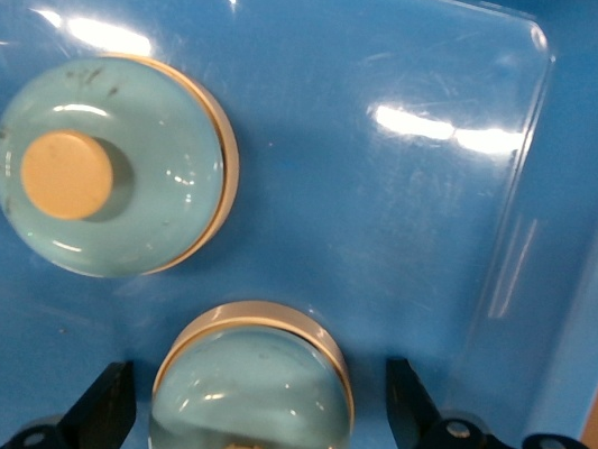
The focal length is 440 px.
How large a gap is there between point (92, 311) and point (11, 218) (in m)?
0.050

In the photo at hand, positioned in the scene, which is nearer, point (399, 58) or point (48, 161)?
point (48, 161)

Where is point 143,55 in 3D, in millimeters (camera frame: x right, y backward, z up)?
(-47, -128, 51)

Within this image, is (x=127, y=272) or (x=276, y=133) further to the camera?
(x=276, y=133)

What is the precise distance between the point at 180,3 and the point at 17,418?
0.151 m

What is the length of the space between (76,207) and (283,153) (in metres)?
0.062

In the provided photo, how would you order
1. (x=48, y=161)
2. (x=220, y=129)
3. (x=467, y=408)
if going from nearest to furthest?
(x=48, y=161) < (x=220, y=129) < (x=467, y=408)

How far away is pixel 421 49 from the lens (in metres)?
0.127

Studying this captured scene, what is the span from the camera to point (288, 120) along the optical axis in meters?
0.132

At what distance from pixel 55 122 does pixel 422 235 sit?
4.18 inches

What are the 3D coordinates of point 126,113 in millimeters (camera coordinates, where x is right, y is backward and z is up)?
(-40, -97, 25)

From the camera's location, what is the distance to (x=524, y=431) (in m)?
0.120

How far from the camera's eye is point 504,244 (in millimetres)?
135

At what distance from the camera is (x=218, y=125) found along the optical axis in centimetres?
11.8

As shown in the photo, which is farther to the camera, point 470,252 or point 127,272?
point 470,252

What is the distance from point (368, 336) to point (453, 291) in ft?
0.102

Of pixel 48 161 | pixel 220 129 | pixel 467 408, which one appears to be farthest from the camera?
pixel 467 408

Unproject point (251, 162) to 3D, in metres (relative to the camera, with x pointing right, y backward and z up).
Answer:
(-0.015, -0.134, 0.019)

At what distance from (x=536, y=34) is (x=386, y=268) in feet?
0.270

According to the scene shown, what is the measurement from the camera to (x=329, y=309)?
0.143 m

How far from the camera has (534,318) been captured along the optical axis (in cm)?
12.2

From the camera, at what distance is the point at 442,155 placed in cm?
13.3

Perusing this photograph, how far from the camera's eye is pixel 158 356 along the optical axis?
0.481 ft
